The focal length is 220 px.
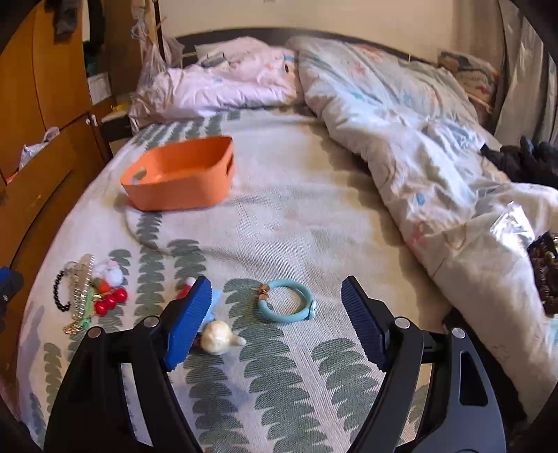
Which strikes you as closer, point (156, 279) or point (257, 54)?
point (156, 279)

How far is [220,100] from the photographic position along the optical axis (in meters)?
0.639

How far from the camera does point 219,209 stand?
0.329 m

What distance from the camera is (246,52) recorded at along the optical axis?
0.845 m

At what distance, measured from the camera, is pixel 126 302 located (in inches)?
8.55

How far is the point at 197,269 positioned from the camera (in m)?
0.249

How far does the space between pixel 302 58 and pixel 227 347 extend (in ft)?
3.379

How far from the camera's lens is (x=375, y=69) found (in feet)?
2.466

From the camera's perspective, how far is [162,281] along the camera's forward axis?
0.247 metres

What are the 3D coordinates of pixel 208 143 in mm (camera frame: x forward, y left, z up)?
(381, 128, 154)

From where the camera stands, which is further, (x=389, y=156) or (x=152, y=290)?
(x=389, y=156)

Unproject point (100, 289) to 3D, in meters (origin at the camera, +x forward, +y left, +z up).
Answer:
(0.201, 0.225, -0.085)

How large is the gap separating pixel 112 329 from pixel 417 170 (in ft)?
1.657

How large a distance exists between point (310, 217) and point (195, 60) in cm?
137.3

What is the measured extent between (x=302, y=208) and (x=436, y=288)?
0.233 metres

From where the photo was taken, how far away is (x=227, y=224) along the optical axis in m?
0.301

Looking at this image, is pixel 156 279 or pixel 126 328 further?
pixel 156 279
